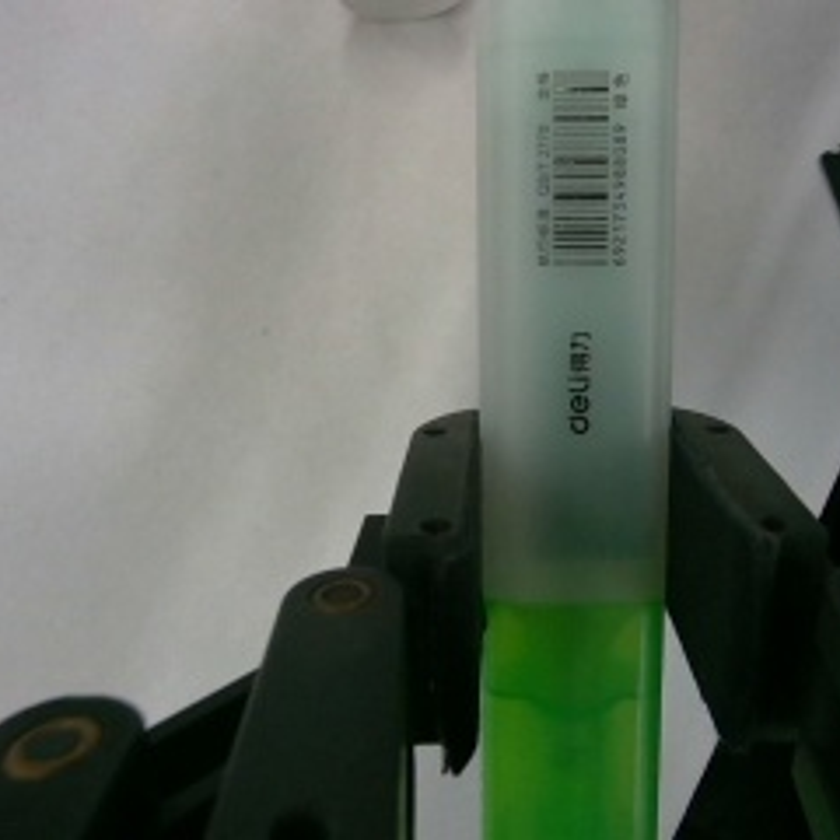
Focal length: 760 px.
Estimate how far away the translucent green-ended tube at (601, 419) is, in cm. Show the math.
Actual size ≈ 2.0 cm
Endpoints: (484, 419), (666, 419)
Apparent size = 666 - 484 = 182 px
Depth = focal length × actual size / apparent size = 760 × 2.0 / 182 = 8.4 cm
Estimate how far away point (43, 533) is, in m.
0.158
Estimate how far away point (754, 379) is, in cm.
18.6
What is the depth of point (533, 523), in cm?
8.3
